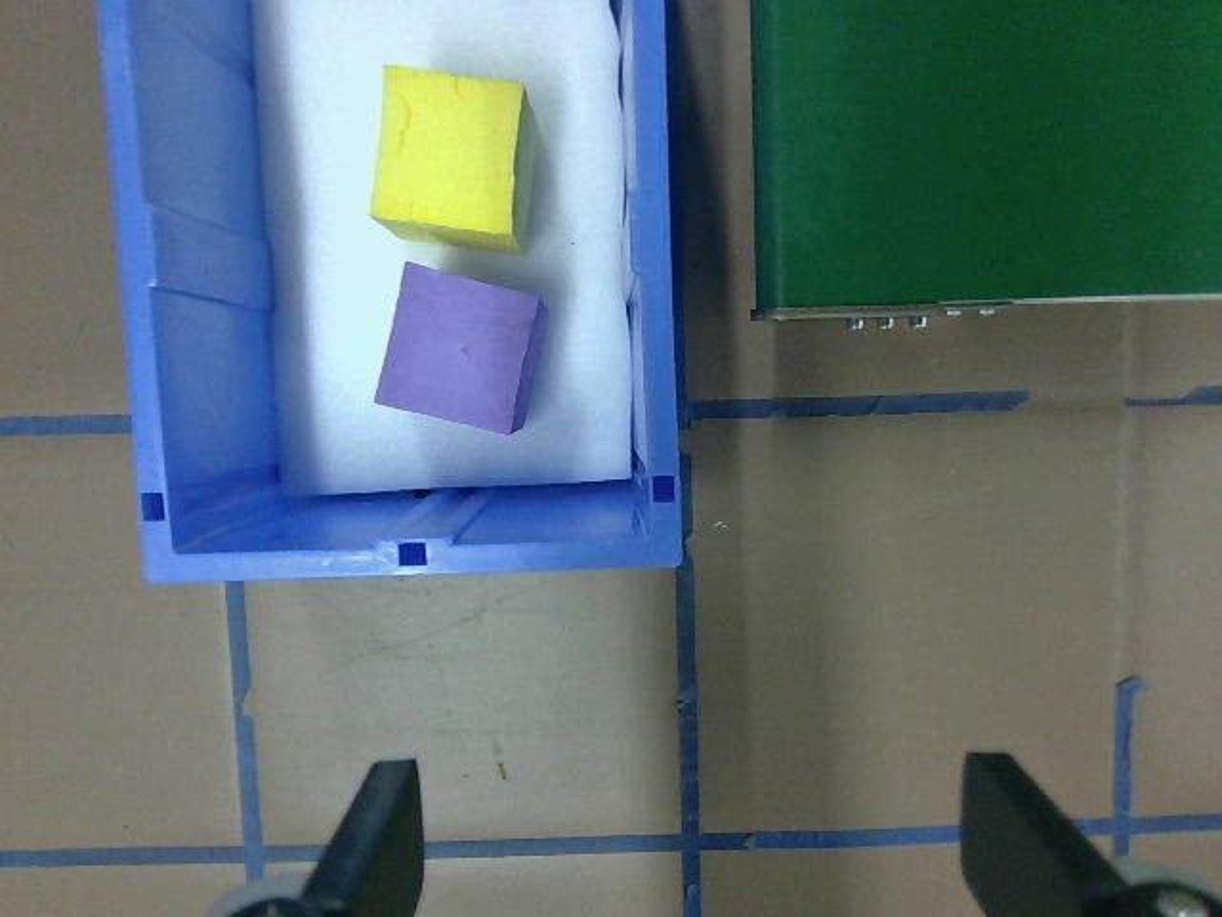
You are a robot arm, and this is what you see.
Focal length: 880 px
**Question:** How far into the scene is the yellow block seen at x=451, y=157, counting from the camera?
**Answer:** About 14 inches.

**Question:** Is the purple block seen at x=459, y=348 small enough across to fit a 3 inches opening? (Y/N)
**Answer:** Y.

